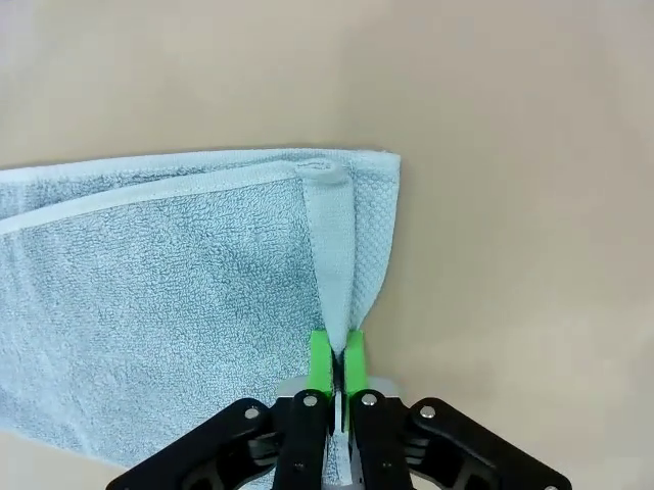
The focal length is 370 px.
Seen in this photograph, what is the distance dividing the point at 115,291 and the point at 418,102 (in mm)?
159

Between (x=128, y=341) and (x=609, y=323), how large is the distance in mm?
250

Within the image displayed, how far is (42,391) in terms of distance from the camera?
0.182 metres

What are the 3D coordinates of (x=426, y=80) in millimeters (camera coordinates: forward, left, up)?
(130, -38, 68)

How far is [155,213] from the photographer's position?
0.146 metres

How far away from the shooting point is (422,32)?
0.407ft

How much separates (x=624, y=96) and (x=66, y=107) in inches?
10.53

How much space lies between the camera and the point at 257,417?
9.9cm

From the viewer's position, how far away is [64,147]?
14.3 centimetres

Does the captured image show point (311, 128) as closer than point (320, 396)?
No

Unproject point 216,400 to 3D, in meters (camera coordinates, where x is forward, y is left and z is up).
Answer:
(0.170, 0.057, -0.073)

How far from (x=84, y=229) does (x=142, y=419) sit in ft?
0.362

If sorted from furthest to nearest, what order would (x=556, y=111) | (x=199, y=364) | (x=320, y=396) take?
(x=199, y=364) > (x=556, y=111) > (x=320, y=396)

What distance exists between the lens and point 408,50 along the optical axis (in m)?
0.127

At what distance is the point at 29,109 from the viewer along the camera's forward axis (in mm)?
137

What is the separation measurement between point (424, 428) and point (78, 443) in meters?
0.242

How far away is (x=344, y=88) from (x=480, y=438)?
0.421 feet

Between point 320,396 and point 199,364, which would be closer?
point 320,396

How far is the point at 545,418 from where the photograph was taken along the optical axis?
173 mm

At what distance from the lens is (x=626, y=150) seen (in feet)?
0.426

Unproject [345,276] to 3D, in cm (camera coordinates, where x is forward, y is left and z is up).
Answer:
(14.5, -0.6, -0.8)

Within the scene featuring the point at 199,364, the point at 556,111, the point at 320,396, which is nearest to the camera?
the point at 320,396
